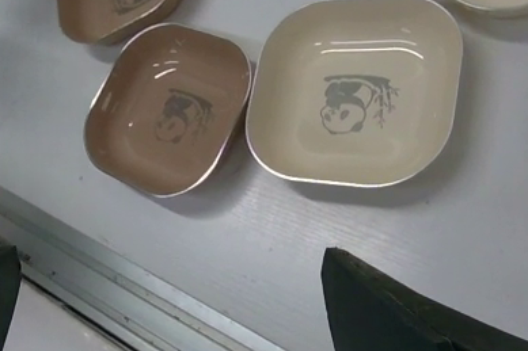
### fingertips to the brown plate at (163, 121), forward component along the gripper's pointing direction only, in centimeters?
27.8

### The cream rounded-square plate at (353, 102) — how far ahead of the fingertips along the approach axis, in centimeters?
23.2

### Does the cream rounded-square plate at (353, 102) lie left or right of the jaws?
right

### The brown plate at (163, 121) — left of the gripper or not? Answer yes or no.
Yes

